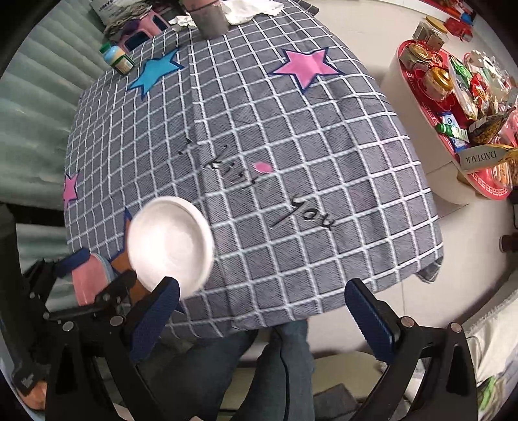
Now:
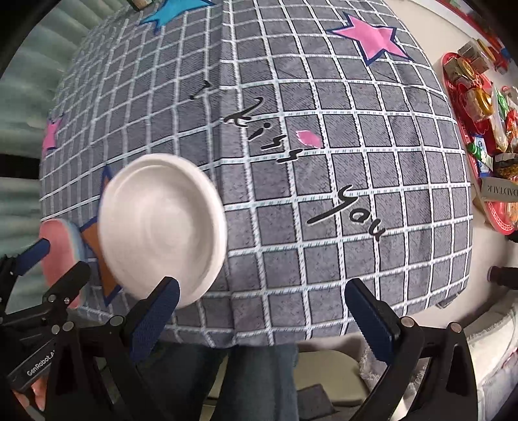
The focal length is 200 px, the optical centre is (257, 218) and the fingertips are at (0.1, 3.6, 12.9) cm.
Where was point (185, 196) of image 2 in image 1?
[185, 223]
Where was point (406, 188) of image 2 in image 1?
[348, 184]
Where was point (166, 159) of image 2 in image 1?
[169, 200]
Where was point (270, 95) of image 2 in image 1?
[232, 141]
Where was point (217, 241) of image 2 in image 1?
[209, 249]
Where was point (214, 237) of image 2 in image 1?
[204, 247]
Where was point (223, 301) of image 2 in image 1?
[222, 295]
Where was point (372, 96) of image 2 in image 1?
[308, 119]
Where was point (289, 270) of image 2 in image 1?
[265, 264]
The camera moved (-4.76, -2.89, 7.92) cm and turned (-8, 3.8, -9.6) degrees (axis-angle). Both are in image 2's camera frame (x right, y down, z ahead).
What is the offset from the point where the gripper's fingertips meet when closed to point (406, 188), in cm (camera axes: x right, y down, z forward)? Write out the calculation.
Same point in image 1: (348, 184)
Lens distortion: too large to triangulate
Depth by eye ≈ 17.3 cm
Right of the camera ≈ 16.4 cm
Down from the camera ≈ -3.2 cm
Offset = (right, down, depth) − fingertips = (16.4, -3.2, 17.3) − (0.1, 3.6, 12.9) = (16.3, -6.8, 4.4) cm
Would closing now pinch that exact spot? no
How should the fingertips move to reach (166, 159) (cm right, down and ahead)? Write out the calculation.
Same point in image 1: (169, 200)
Lens distortion: too large to triangulate
Depth by eye ≈ 17.4 cm
Right of the camera ≈ -8.9 cm
Down from the camera ≈ -5.7 cm
Offset = (right, down, depth) − fingertips = (-8.9, -5.7, 17.4) − (0.1, 3.6, 12.9) = (-9.0, -9.3, 4.5) cm
Would closing now pinch that exact spot? no
